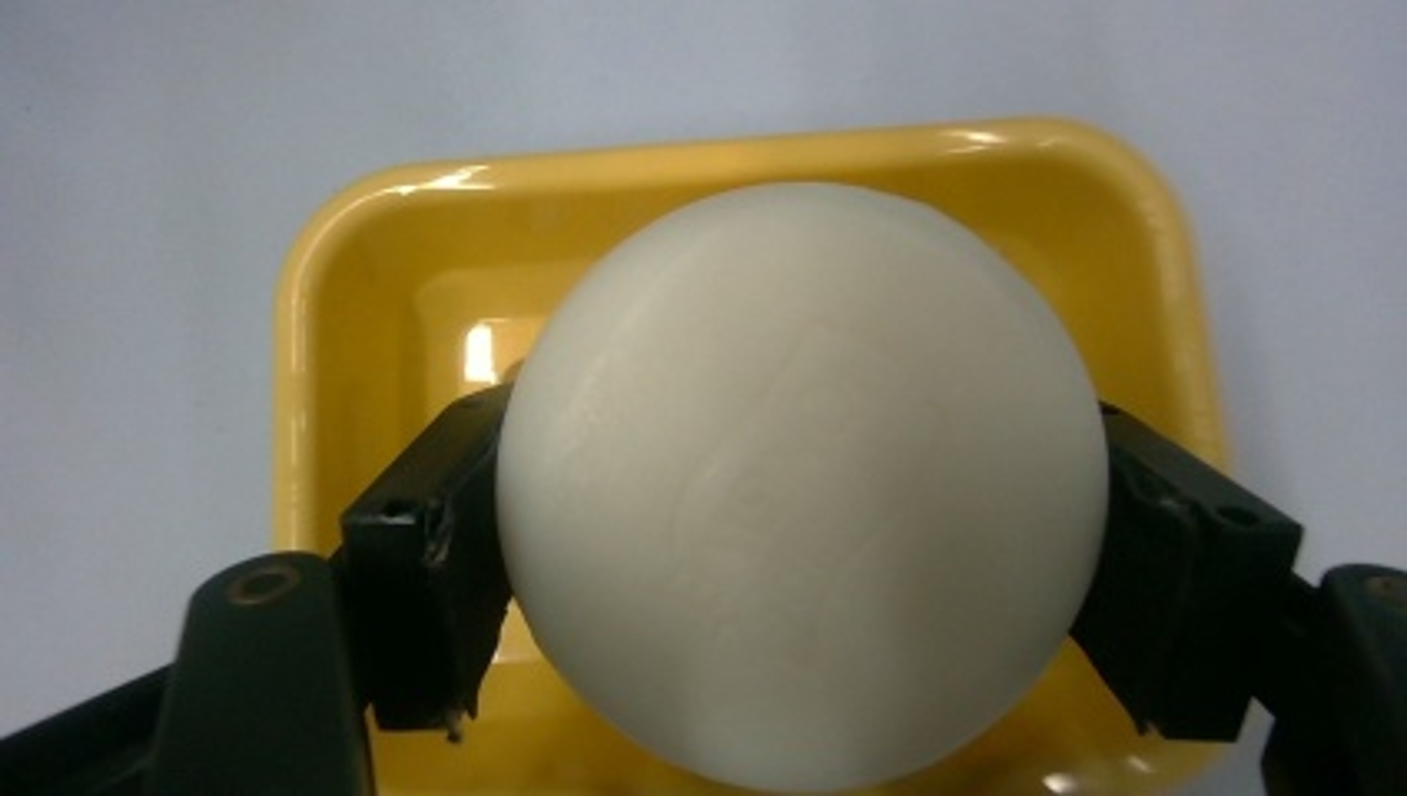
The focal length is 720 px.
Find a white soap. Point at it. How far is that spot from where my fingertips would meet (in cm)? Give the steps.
Where the fingertips would meet: pixel (759, 439), depth ≈ 11.2 cm
White soap: pixel (804, 475), depth ≈ 6.1 cm
Ahead = object depth - fingertip depth = 6.1 - 11.2 = -5.1 cm
Right of the fingertips ≈ 0.0 cm
Down from the fingertips ≈ 0.0 cm
Straight-line distance = sqrt(ahead^2 + right^2 + down^2) = sqrt((-5.1)^2 + 0.0^2 + 0.0^2) = 5.1 cm
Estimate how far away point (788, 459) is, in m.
0.06
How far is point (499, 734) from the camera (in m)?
0.11
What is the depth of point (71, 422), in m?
0.14
